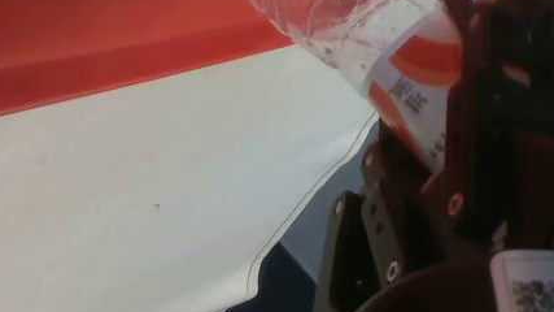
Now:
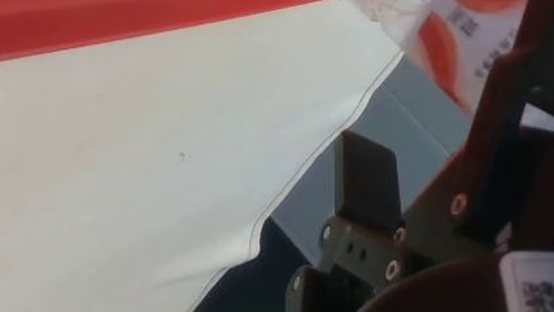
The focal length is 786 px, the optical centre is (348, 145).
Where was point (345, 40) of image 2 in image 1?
[333, 79]
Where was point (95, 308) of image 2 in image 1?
out of view
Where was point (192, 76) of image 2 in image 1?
[160, 126]
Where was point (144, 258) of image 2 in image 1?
[129, 306]
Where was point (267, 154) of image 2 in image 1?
[257, 195]
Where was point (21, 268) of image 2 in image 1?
out of view
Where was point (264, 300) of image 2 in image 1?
out of view
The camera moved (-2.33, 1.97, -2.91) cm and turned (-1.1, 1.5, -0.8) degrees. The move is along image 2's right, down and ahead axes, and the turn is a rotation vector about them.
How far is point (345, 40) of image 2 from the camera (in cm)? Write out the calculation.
Same point in image 1: (333, 79)
Lens distortion: small
Without the rotation = (333, 79) rotated by (1.1, -1.5, 0.8) degrees = (313, 63)
Parallax in x = 313 − 345 = -32 px
Pixels from centre = 313 − 348 = -35 px
Depth = (focal length × move right − pixels from centre × move ahead) ÷ parallax = (786 × (-2.33) − (-35) × (-2.91)) ÷ (-32) = (-1831.38 − 101.85) ÷ (-32) = -1933.23 ÷ (-32) = 60.4 cm
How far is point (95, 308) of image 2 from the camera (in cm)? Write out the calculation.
Same point in image 1: out of view, so can't triangulate
Depth by eye ≈ 66.2 cm
